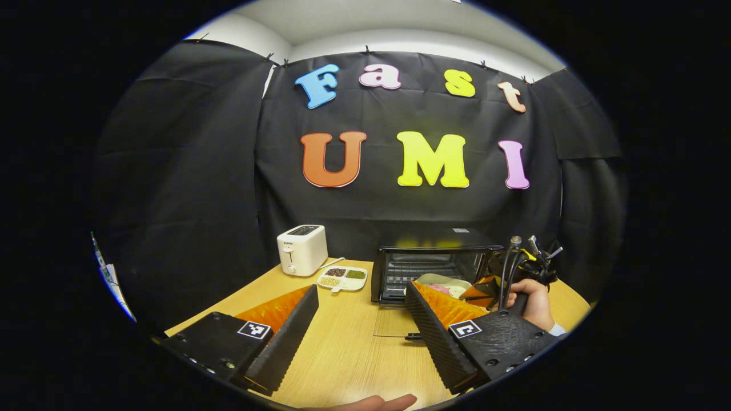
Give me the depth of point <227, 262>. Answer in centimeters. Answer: Maybe 59.5cm.
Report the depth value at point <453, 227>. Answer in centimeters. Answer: About 74.4cm.
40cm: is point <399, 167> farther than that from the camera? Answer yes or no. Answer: Yes.
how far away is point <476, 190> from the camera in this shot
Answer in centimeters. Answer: The depth is 71.6cm.
